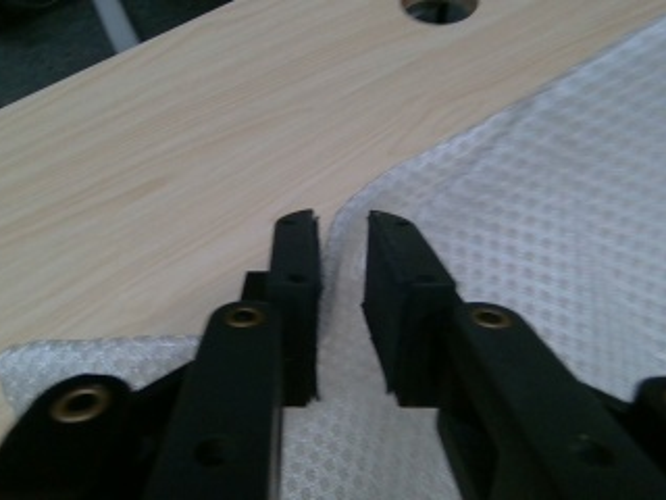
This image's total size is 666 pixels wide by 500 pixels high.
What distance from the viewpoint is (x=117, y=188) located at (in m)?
0.242

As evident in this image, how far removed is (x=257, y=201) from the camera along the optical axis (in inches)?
9.17

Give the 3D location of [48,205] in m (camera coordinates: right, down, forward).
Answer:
(-0.156, -0.025, 0.239)

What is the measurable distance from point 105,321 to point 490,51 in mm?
259

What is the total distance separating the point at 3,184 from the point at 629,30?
0.375 m

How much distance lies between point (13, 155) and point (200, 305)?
159 mm

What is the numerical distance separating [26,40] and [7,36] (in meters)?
0.072

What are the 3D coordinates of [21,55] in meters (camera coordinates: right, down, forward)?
(-0.893, -0.559, 1.242)

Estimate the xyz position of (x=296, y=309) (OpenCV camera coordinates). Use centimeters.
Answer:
(-0.7, 1.0, 8.0)

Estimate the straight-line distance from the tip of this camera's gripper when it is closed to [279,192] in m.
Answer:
0.130

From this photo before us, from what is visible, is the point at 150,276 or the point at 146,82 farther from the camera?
the point at 146,82

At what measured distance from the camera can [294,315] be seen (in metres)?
0.080

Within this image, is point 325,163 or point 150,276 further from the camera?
point 325,163

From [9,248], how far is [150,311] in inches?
3.60

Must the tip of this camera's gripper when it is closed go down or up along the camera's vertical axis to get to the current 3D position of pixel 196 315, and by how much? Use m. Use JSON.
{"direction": "down", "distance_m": 0.028}

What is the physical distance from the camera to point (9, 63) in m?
1.231

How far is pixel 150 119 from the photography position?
0.263 metres

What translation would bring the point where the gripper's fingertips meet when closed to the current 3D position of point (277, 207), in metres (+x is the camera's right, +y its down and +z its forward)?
(-0.033, -0.024, 0.118)

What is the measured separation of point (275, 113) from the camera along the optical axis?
259 millimetres

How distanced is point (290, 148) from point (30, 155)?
6.12 inches

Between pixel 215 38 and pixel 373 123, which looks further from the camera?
pixel 215 38

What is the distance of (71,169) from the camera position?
250 millimetres

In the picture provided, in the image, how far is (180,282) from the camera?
0.214m

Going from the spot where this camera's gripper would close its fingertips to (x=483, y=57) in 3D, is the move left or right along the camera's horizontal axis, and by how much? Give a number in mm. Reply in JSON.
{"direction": "right", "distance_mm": 84}

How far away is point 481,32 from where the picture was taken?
0.914 ft
